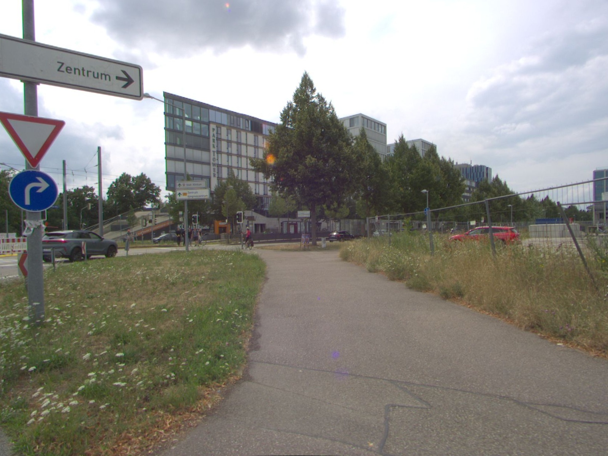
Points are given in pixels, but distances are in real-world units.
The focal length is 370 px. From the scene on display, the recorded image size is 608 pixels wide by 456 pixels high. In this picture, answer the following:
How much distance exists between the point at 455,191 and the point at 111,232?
2480 inches

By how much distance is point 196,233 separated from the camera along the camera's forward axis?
38.0 meters

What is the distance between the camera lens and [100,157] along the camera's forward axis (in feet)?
108

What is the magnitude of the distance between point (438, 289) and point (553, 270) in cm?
219

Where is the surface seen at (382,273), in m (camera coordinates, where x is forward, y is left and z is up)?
(12.04, -2.50, -1.40)

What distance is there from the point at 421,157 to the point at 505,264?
44245 millimetres

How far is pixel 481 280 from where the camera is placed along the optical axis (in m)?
6.93

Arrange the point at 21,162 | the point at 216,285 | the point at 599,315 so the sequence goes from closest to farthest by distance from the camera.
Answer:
1. the point at 599,315
2. the point at 21,162
3. the point at 216,285

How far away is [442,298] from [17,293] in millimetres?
8863

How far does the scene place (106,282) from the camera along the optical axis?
972cm

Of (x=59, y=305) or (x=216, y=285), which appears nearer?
(x=59, y=305)

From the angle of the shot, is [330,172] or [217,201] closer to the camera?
[330,172]

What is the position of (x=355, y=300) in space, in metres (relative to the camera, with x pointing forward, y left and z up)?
(7.59, -1.04, -1.42)

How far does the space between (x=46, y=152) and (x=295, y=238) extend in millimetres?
44860

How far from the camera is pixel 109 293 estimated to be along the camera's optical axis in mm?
7910

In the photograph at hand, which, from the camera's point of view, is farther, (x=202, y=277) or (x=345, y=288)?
(x=202, y=277)

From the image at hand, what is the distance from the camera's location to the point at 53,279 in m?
9.78

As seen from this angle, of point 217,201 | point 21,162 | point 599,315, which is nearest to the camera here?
point 599,315

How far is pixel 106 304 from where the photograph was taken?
21.1ft

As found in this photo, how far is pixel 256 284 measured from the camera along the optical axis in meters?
9.70

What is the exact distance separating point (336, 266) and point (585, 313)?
33.0ft

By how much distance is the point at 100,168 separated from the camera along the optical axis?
33021mm

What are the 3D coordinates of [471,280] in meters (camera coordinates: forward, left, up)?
(7.60, -3.38, -1.02)
